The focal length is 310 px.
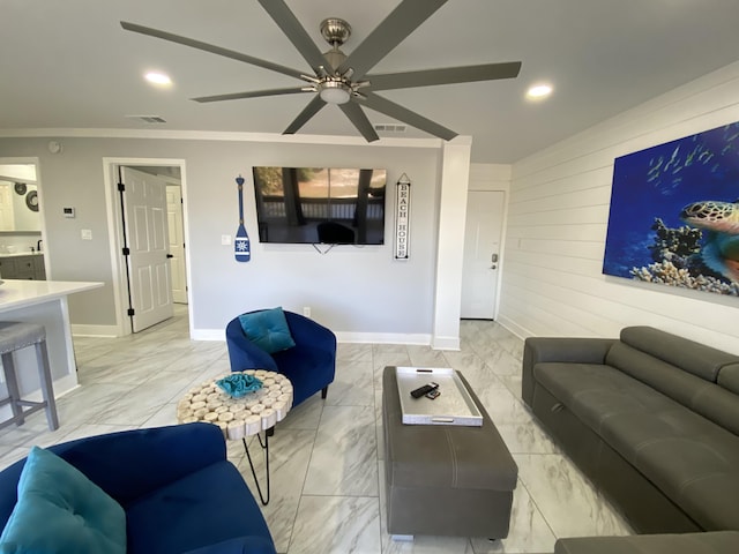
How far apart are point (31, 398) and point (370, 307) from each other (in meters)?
3.06

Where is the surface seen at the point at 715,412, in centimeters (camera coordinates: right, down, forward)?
(178, 70, 158)

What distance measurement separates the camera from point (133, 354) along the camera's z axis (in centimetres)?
338

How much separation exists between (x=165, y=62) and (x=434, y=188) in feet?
9.00

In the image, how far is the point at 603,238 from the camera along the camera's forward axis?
2836 mm

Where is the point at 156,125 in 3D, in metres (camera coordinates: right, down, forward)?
(-2.34, -1.67, 3.37)

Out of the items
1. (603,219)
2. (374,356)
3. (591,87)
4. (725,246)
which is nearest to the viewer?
(725,246)

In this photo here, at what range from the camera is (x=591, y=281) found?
2969 mm

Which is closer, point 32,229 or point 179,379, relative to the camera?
point 179,379

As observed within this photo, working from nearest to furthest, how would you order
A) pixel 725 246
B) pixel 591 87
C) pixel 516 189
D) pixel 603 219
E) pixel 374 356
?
1. pixel 725 246
2. pixel 591 87
3. pixel 603 219
4. pixel 374 356
5. pixel 516 189

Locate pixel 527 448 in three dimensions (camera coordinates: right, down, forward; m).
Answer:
(1.06, 1.15, 2.05)

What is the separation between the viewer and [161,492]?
3.77ft

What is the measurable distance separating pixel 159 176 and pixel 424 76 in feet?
15.0

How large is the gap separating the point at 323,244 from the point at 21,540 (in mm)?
3246

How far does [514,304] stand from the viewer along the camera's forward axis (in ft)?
14.5

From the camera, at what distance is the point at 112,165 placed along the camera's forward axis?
3.64 m

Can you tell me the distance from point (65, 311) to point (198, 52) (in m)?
2.30

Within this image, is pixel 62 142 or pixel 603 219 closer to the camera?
pixel 603 219

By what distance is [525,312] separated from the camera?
161 inches

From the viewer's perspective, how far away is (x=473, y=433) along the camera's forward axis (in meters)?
1.48

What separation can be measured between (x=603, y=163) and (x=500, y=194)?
1.86m

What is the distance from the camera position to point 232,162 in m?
3.62

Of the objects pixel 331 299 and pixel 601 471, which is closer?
pixel 601 471
